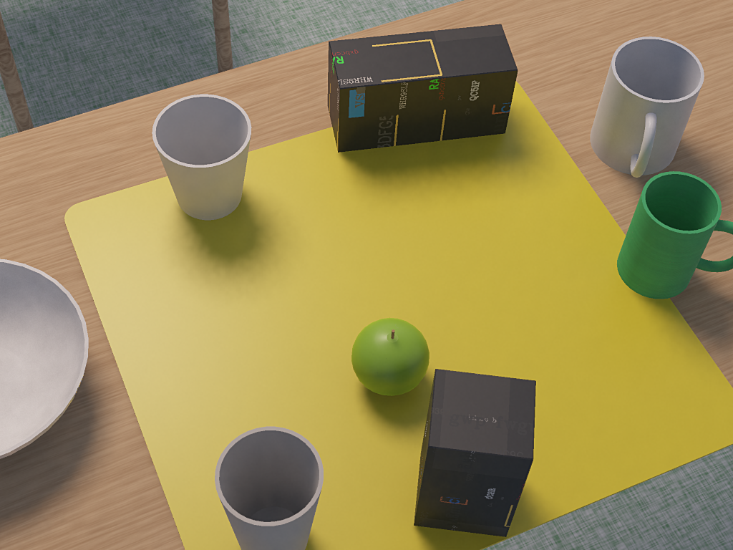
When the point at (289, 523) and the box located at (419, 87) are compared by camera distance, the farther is the box located at (419, 87).
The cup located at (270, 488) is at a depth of 87.7 centimetres.
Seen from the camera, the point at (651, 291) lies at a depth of 102.4 centimetres.
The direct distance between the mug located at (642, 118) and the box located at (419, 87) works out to 20.6 centimetres.
